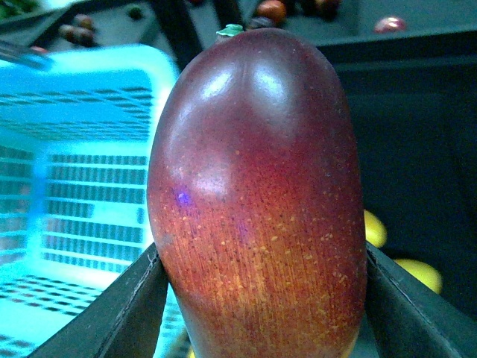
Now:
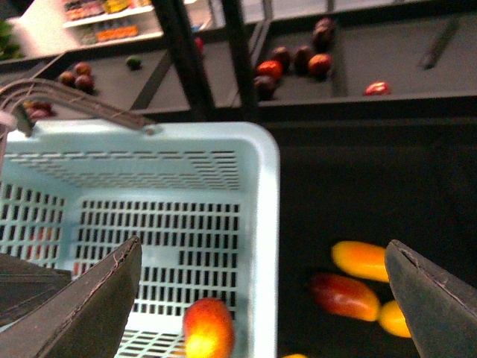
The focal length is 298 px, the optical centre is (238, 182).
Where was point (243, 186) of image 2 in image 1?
hidden
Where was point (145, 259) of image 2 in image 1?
[104, 214]
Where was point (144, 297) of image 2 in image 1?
[104, 252]
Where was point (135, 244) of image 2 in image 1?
on the gripper
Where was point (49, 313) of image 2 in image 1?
on the gripper
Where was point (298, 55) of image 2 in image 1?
out of view
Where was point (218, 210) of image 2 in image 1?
hidden
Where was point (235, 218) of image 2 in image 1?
hidden
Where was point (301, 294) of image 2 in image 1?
hidden
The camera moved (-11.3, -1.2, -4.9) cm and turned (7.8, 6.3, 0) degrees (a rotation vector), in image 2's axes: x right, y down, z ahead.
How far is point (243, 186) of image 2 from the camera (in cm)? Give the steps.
Same point in image 1: hidden, so can't triangulate
Estimated depth ~ 45.0 cm
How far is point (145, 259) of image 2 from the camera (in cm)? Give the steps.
Same point in image 1: (104, 214)
Lens distortion: small
With the camera's turn undone = (104, 214) rotated by (-7.8, -6.3, 0) degrees = (58, 259)
Shift in x = 58 - 145 = -87 px
Pixels from centre = 58 - 238 = -180 px
Depth = (focal length * move right - pixels from centre * move ahead) / shift = (298 * (-11.3) - (-180) * (-4.9)) / (-87) = (-3367.4 - 882) / (-87) = -4249.4 / (-87) = 48.8 cm
